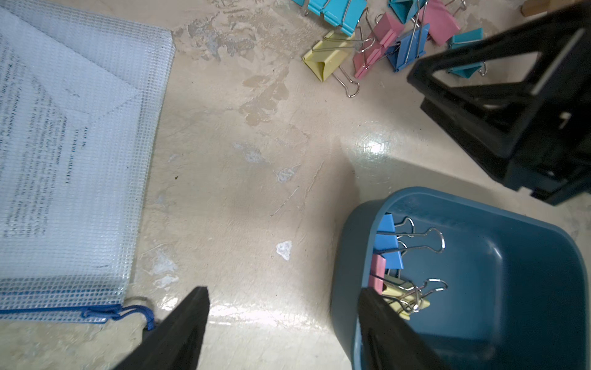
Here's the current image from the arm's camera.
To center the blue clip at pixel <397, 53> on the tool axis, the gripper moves 13 cm to the right and 10 cm up.
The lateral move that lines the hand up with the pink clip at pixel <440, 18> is 19 cm to the right.
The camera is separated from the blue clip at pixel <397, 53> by 24 cm.
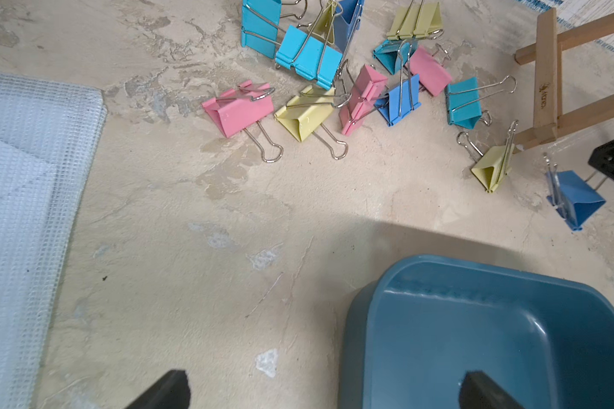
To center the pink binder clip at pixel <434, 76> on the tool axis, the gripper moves 12 cm to the right and 8 cm up.
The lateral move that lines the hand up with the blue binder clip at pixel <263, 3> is 5 cm to the left.
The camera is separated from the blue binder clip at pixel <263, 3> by 23 cm.
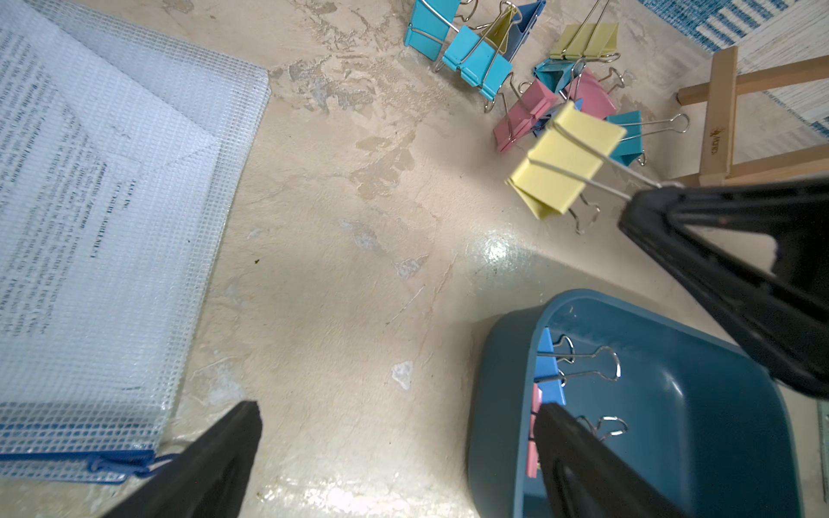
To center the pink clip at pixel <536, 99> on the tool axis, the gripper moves 11 cm to the right and 8 cm up.
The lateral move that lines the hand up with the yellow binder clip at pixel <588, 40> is 19 cm to the right.
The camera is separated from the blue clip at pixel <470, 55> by 22 cm.
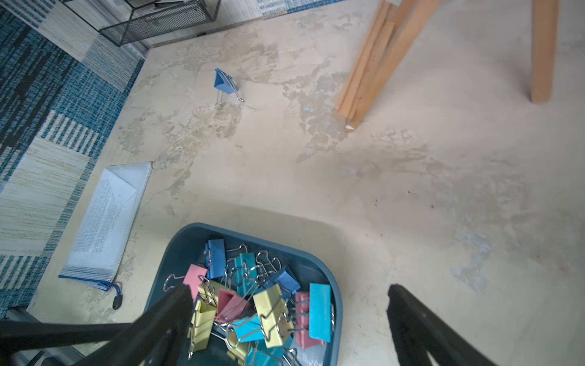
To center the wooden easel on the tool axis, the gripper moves 15 cm to the right and 15 cm up.
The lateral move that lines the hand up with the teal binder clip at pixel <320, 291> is 3 cm to the right.
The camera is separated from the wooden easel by 31 cm.
